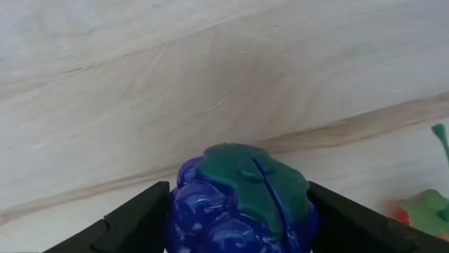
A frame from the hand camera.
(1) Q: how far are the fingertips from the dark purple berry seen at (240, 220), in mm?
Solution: 33
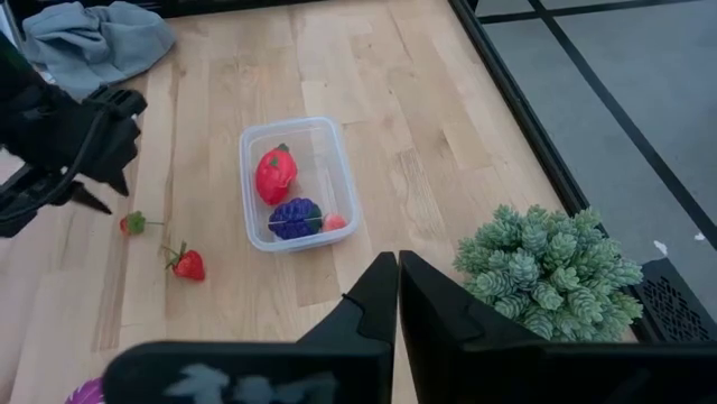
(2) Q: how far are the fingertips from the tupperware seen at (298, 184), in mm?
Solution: 375
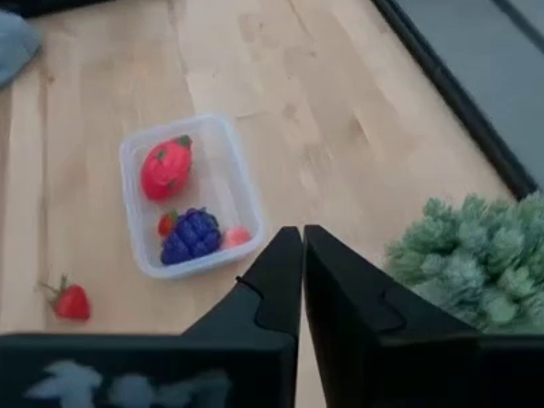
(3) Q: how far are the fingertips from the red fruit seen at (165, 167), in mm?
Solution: 358
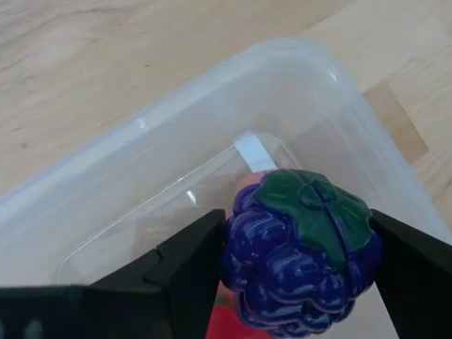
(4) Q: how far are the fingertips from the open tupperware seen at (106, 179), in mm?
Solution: 96
